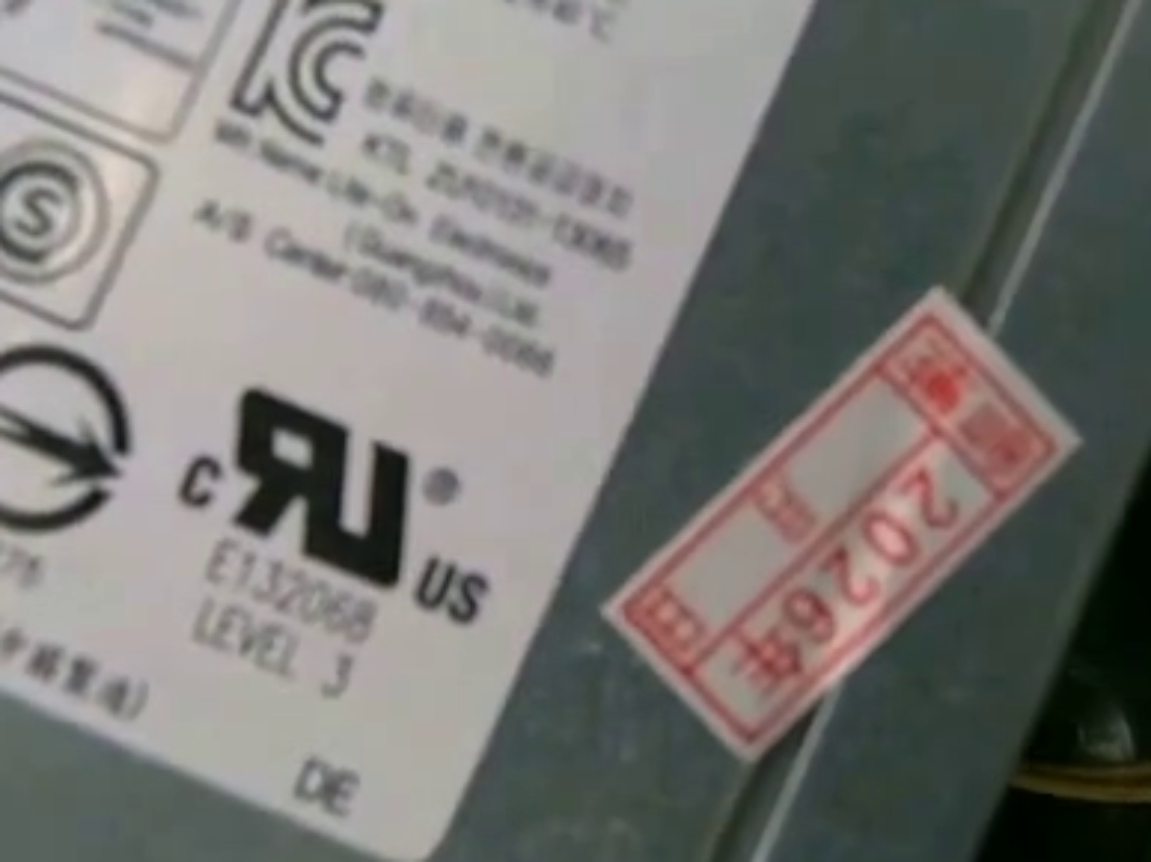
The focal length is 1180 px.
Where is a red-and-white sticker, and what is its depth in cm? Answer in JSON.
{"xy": [905, 465], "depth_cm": 3.8}
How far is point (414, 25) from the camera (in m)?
0.04
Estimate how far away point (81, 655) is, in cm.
3.7
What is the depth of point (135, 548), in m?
0.04
